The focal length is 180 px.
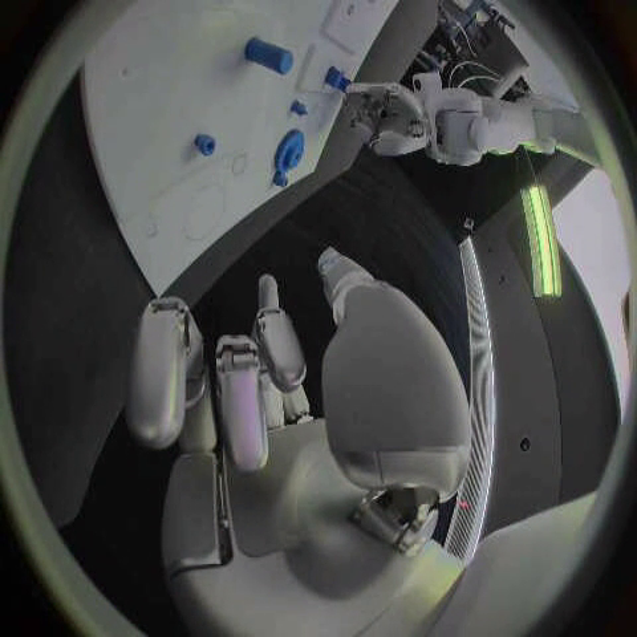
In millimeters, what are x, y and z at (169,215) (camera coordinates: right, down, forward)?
(-142, -80, 130)

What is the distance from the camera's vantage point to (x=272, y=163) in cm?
23.3

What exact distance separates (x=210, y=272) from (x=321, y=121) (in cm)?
30.2

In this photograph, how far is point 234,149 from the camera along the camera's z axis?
0.496 feet

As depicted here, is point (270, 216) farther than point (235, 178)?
Yes

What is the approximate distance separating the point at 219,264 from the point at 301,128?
0.238 metres

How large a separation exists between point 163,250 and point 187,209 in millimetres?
44

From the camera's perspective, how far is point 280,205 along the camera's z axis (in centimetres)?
38.3

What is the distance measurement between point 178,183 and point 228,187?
7.8 centimetres

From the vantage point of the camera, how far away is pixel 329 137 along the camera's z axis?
1.097ft

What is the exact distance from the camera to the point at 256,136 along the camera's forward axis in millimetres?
165

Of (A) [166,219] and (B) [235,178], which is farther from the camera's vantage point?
(B) [235,178]

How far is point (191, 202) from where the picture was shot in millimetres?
148

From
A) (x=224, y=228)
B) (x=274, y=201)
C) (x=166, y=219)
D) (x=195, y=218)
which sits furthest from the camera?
(x=274, y=201)

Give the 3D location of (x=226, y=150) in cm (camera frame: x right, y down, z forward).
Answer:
(-9.2, -14.1, 14.4)

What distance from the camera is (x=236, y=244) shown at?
0.316m

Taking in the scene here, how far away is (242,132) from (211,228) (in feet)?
0.358

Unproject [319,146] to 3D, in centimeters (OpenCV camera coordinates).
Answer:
(1.2, -29.9, 32.1)

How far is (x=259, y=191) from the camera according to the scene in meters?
0.254

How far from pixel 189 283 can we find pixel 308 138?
0.289 metres

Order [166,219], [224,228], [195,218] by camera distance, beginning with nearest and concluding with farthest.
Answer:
[166,219]
[195,218]
[224,228]

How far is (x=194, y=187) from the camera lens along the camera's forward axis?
0.140 metres

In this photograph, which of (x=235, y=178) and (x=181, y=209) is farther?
(x=235, y=178)
